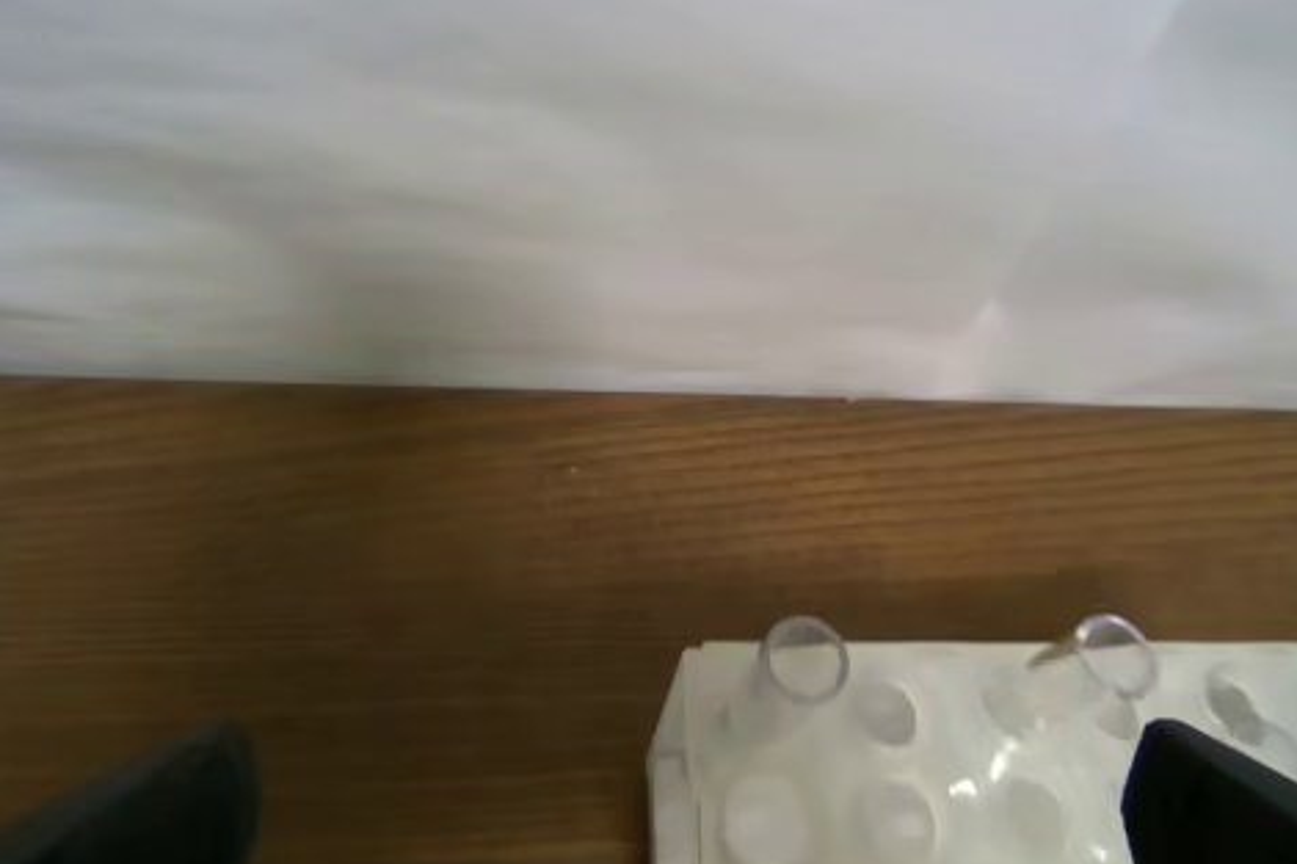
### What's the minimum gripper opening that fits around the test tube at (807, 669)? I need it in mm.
About 17 mm.

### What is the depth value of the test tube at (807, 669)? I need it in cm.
About 20.5 cm.

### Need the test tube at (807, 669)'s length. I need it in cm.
About 3.4 cm.

